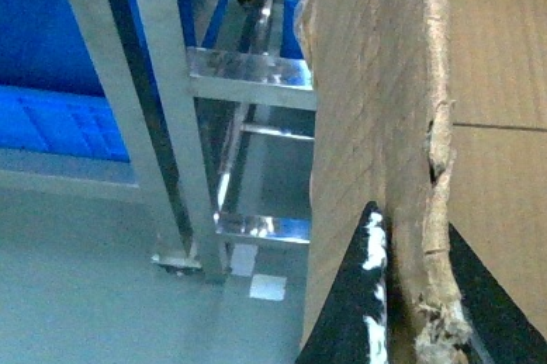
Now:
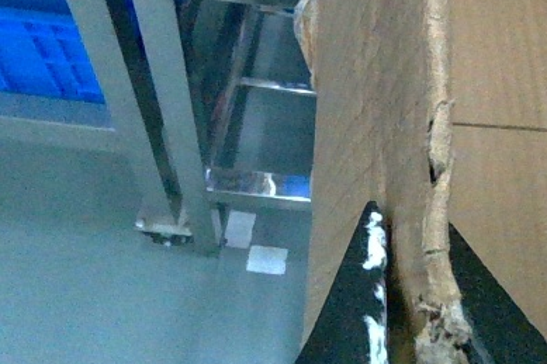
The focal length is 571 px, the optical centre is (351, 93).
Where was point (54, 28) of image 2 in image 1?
[91, 108]
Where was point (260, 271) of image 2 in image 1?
[262, 298]
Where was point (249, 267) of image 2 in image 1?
[252, 294]
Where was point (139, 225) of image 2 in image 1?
[155, 259]
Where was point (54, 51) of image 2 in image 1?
[89, 123]
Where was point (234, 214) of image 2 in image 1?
[238, 246]
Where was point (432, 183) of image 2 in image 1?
on the gripper
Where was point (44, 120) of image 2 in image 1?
[78, 177]
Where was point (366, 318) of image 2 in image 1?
on the gripper
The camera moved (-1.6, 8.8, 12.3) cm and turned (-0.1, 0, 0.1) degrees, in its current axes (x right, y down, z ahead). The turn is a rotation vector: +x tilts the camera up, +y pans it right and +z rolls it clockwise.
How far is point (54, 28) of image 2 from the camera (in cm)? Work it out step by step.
Same point in image 1: (91, 108)
Lens distortion: small
With the camera's turn undone = (91, 108) rotated by (0.1, 0, -0.1) degrees = (91, 107)
Parallax in y = 107 - 28 = 79 px
Pixels from centre = 107 - 93 = 14 px
Depth = (focal length * move down - pixels from centre * move ahead) / parallax = (571 * 8.8 - 14 * 12.3) / 79 = (5024.8 - 172.2) / 79 = 4852.6 / 79 = 61.4 cm
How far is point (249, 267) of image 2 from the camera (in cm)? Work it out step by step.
Same point in image 1: (252, 294)
Lens distortion: small
With the camera's turn undone = (252, 294) rotated by (0.1, 0, -0.1) degrees = (252, 293)
Parallax in y = 293 - 267 = 26 px
Pixels from centre = 293 - 93 = 200 px
Depth = (focal length * move down - pixels from centre * move ahead) / parallax = (571 * 8.8 - 200 * 12.3) / 26 = (5024.8 - 2460) / 26 = 2564.8 / 26 = 98.6 cm
